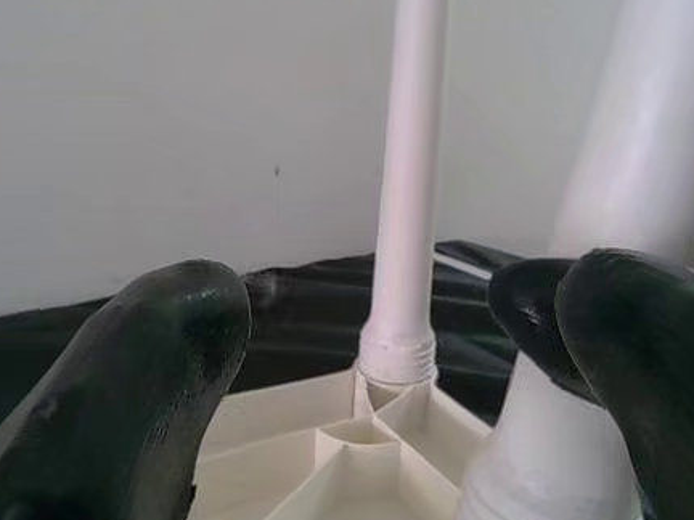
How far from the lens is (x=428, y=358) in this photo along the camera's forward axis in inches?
16.74

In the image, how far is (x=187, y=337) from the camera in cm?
7.8

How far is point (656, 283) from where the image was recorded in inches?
3.20

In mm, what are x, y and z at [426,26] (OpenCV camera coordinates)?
(46, -135, 375)

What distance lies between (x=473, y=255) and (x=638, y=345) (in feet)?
2.432

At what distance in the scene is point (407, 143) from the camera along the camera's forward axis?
397mm

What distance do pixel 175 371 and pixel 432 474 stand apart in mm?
295

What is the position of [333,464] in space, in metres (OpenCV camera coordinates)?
(-0.007, 0.111, 0.353)

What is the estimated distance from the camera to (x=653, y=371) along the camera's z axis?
0.249ft

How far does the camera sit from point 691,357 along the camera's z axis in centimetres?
7.1

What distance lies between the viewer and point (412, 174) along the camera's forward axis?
0.400m

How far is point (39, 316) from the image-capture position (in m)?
0.570

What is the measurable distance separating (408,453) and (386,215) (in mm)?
145

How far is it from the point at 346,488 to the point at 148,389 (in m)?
0.311

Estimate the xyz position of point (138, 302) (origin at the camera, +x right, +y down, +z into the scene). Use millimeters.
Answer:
(-25, 5, 78)

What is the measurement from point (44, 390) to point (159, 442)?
0.013m

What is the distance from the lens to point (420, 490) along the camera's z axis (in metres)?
0.347
